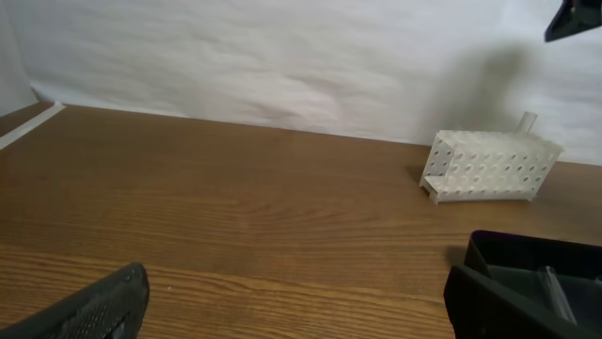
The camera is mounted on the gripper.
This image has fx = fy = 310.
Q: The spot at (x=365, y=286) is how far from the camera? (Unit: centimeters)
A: 31
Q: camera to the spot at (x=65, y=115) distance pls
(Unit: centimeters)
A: 60
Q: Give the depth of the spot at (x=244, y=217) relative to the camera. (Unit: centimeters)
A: 39
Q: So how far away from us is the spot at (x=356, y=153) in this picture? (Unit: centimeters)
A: 57
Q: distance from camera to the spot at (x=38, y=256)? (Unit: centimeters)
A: 31
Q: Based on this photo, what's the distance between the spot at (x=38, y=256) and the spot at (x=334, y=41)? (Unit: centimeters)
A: 52
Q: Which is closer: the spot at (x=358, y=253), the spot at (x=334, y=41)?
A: spot at (x=358, y=253)
